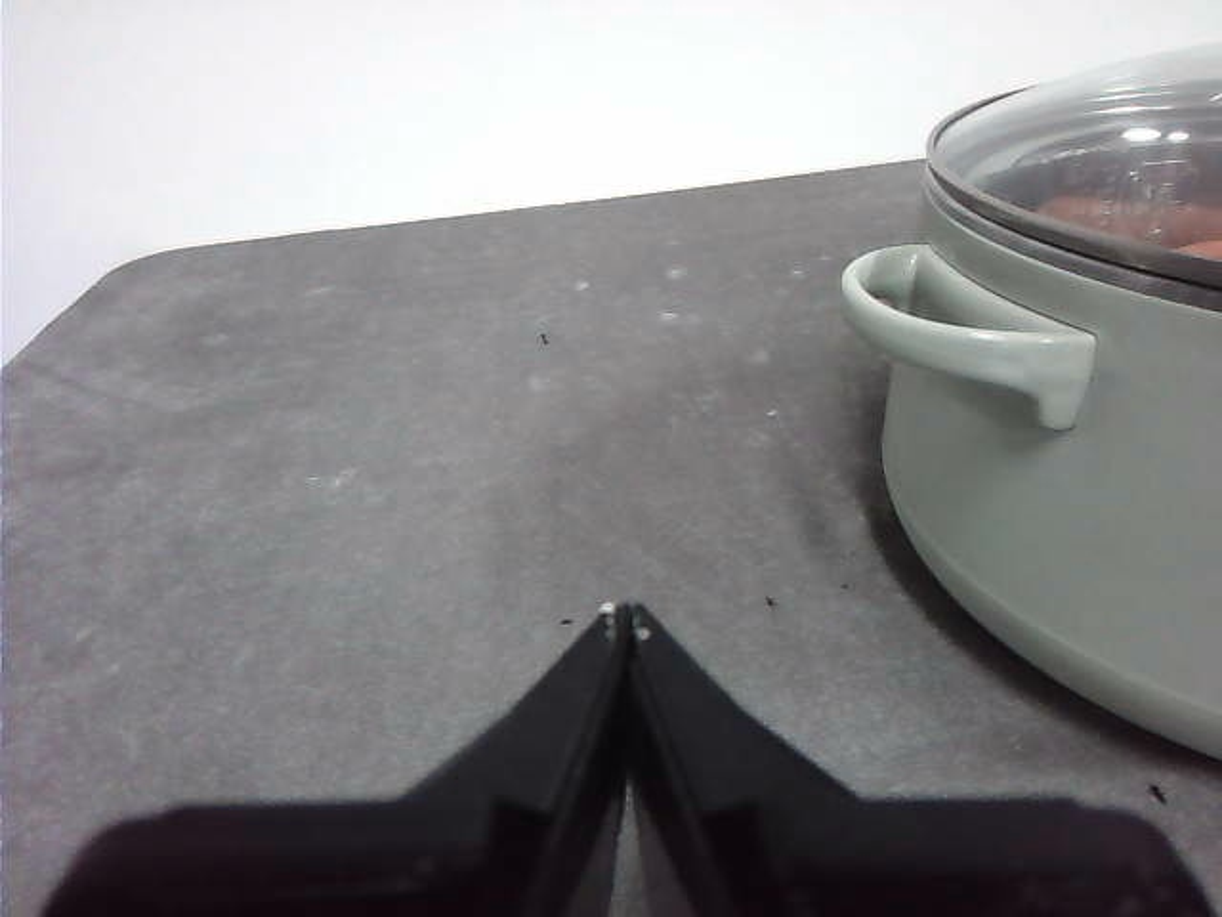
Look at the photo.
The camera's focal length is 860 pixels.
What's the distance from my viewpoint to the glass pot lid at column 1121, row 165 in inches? 12.6 in
